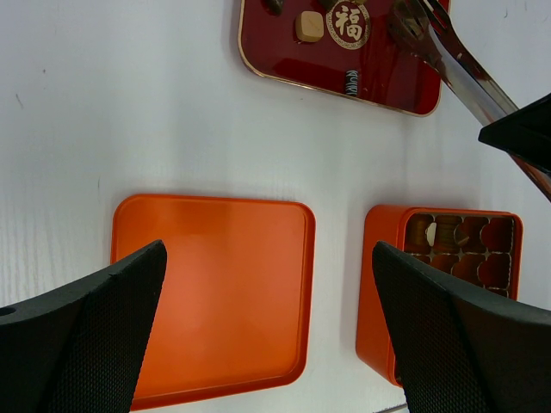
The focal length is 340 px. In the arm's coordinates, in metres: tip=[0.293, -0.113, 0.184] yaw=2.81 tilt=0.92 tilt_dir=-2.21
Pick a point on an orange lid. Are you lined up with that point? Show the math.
Orange lid: pixel (230, 330)
Where the gripper would land if lowered straight down: (200, 225)
Gap right in the image ≈ 0.029 m
Gap up in the image ≈ -0.101 m
Image right, in the arm's axes = (cos(yaw), sin(yaw)) = (cos(2.81), sin(2.81)) = (-0.946, 0.326)
Image up, in the arm's axes = (-sin(yaw), cos(yaw)) = (-0.326, -0.946)
Move = gap right × image right + gap up × image up = 0.029 × (-0.946, 0.326) + (-0.101) × (-0.326, -0.946) = (0.005, 0.105) m
New position = tip + move = (0.293, -0.113) + (0.005, 0.105) = (0.298, -0.008) m
Length of the move = √(0.005² + 0.105²) = 0.105 m
Lined up (within 0.02 m)? 0.105 ≥ 0.02, so no
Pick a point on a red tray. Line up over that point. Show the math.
Red tray: pixel (397, 82)
Where the gripper would land if lowered straight down: (200, 225)
Gap right in the image ≈ 0.219 m
Gap up in the image ≈ 0.158 m
Image right, in the arm's axes = (cos(yaw), sin(yaw)) = (cos(2.81), sin(2.81)) = (-0.946, 0.326)
Image up, in the arm's axes = (-sin(yaw), cos(yaw)) = (-0.326, -0.946)
Move = gap right × image right + gap up × image up = 0.219 × (-0.946, 0.326) + 0.158 × (-0.326, -0.946) = (-0.259, -0.078) m
New position = tip + move = (0.293, -0.113) + (-0.259, -0.078) = (0.034, -0.191) m
Length of the move = √((-0.259)² + (-0.078)²) = 0.270 m
Lined up before moving (within 0.02 m)? 0.270 ≥ 0.02, so no
